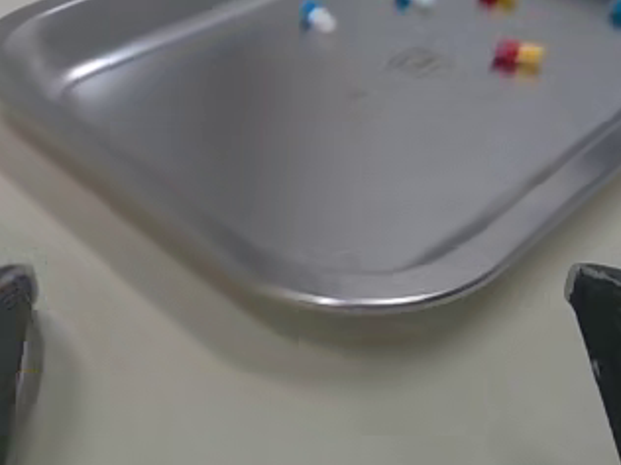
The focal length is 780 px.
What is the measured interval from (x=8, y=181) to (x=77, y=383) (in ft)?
0.291

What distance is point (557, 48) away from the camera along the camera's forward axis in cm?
32.4

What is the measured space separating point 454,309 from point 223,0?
20.1 centimetres

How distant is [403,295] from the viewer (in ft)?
0.585

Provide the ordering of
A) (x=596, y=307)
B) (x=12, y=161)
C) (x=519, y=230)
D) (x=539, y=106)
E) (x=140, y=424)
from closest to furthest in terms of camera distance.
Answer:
(x=596, y=307), (x=140, y=424), (x=519, y=230), (x=12, y=161), (x=539, y=106)

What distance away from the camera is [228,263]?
17.8 cm

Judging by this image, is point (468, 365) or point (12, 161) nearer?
point (468, 365)

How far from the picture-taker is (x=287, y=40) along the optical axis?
0.321 metres

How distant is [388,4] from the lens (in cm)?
35.0

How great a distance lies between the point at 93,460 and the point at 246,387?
0.123ft

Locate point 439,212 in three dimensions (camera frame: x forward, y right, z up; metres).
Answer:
(0.235, 0.038, 0.006)

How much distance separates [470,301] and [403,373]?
32 millimetres

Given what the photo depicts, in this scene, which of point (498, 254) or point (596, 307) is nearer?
point (596, 307)

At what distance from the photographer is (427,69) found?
30.6cm

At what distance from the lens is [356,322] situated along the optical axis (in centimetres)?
19.6

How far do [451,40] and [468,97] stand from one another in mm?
46

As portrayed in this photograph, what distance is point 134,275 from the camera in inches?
8.02

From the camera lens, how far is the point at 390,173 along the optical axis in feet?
0.822

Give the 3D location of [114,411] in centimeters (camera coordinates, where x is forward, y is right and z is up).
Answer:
(16.9, -4.3, -3.9)

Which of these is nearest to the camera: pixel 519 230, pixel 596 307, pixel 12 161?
pixel 596 307

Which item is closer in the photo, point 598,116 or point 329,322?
point 329,322

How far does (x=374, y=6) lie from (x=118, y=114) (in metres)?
0.137

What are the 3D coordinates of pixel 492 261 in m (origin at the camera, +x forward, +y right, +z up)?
(0.191, 0.043, -0.007)
